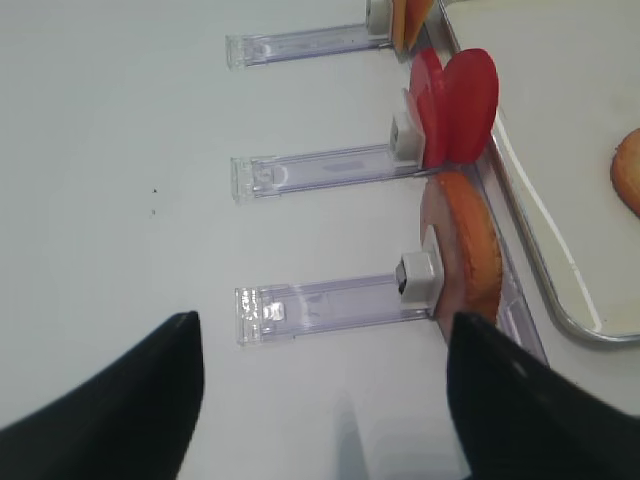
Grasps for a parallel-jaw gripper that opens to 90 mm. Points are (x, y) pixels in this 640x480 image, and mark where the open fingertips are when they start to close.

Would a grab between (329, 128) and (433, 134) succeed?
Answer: No

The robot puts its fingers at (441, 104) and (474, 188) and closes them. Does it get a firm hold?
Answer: No

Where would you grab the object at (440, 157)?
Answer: [[400, 95], [508, 111]]

